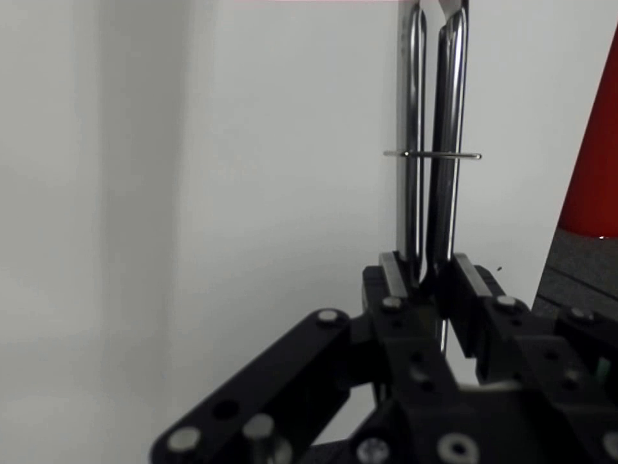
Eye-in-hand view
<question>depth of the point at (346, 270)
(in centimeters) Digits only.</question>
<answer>26.2</answer>
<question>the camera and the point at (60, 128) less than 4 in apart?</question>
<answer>no</answer>
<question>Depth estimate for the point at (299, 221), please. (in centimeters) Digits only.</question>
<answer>24.1</answer>
